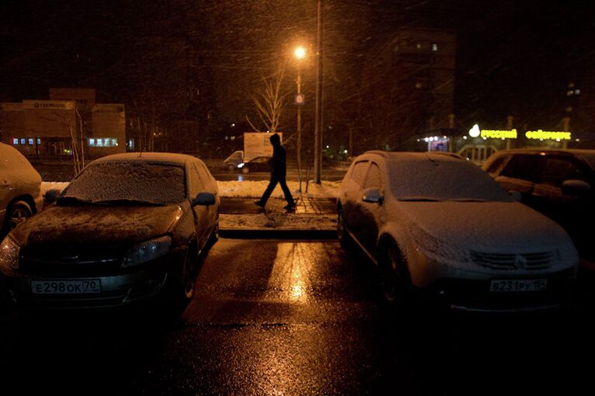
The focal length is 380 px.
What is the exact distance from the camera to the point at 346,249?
6.55m

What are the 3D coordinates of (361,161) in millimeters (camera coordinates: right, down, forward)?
(1060, -608, 6273)

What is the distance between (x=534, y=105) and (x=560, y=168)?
120ft

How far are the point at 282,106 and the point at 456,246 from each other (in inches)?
780

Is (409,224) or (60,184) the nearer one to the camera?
(409,224)

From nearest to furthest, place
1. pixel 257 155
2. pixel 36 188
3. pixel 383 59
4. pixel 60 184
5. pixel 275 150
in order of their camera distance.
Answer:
pixel 36 188 → pixel 275 150 → pixel 60 184 → pixel 257 155 → pixel 383 59

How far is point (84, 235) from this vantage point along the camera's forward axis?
3.51m

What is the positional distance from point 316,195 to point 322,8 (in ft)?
22.2

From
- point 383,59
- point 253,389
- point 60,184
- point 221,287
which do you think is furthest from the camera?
point 383,59

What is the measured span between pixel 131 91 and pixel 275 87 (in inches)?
1615

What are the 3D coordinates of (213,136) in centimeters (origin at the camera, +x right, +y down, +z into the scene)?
(-1352, -1001, 6075)

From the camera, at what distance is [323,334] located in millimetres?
3547

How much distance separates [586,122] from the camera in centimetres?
3225

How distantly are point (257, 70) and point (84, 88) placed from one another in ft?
117

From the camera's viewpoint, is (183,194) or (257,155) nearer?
(183,194)

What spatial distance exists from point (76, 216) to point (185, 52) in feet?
179

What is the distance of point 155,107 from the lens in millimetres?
45656

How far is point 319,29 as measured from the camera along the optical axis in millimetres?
13508

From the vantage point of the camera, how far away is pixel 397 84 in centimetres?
4566

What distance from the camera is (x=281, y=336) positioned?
3.49 metres

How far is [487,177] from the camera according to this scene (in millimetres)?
4977

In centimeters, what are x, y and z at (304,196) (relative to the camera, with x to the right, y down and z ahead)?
(22, -5, 1179)

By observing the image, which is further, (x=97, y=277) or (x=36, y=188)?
(x=36, y=188)
